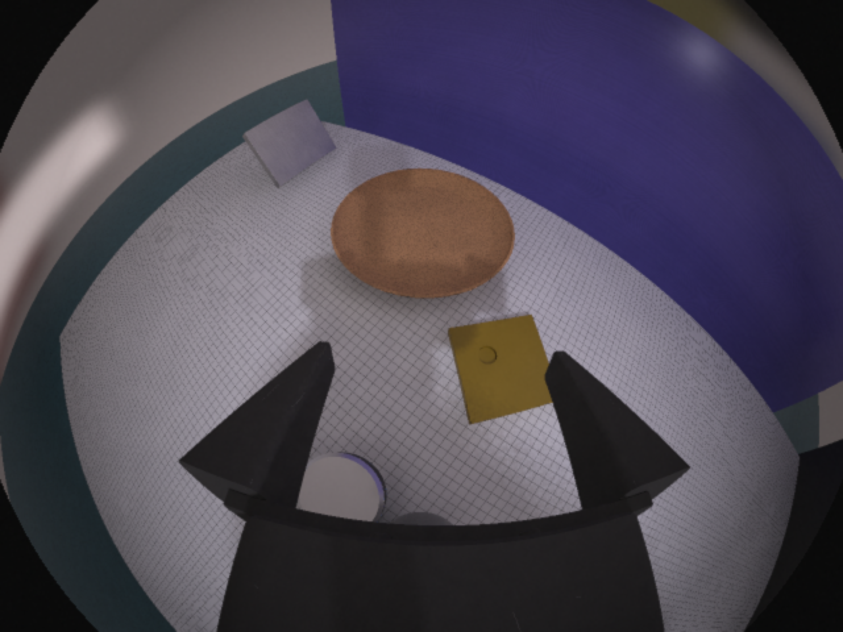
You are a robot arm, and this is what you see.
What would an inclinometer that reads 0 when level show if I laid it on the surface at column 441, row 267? 0°
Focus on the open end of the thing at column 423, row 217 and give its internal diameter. 26 centimetres
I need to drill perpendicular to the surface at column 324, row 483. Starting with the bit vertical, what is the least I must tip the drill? 0°
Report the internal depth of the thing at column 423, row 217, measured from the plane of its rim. 2 centimetres
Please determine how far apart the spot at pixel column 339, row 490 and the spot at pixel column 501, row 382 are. 20 centimetres
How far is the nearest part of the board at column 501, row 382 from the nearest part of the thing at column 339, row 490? 10 centimetres
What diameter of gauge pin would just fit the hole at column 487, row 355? 2 centimetres
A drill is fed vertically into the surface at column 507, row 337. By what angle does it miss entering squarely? 0°
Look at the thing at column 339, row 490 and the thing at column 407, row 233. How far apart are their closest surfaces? 18 centimetres
